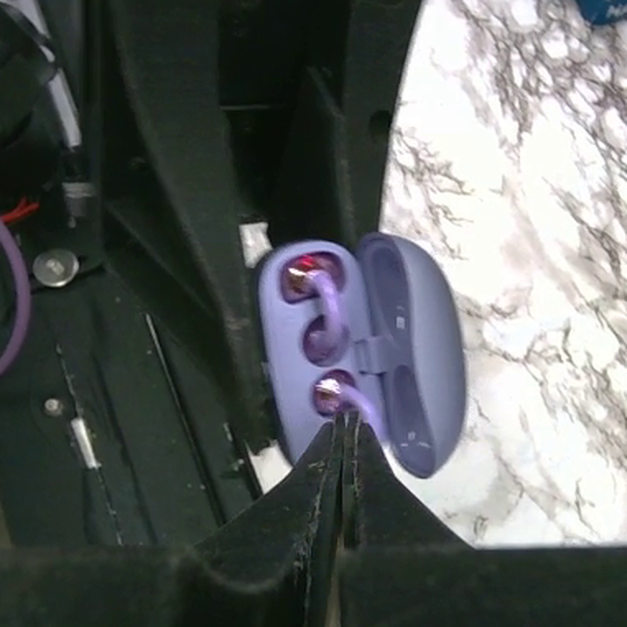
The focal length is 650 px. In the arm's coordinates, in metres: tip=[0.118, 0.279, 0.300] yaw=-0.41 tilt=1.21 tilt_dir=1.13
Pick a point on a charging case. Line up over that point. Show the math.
Charging case: pixel (404, 348)
Where the gripper would land: (334, 526)
Error right in the image ≈ 0.013 m
Error up in the image ≈ 0.020 m
Image right, in the arm's axes = (cos(yaw), sin(yaw)) = (cos(-0.41), sin(-0.41)) = (0.917, -0.399)
Image up, in the arm's axes = (-sin(yaw), cos(yaw)) = (0.399, 0.917)
Move = error right × image right + error up × image up = 0.013 × (0.917, -0.399) + 0.020 × (0.399, 0.917) = (0.020, 0.013) m
Target = tip + move = (0.118, 0.279) + (0.020, 0.013) = (0.138, 0.292) m
Length of the move = √(0.020² + 0.013²) = 0.024 m
Already lined up (within 0.02 m)? 0.024 ≥ 0.02, so no
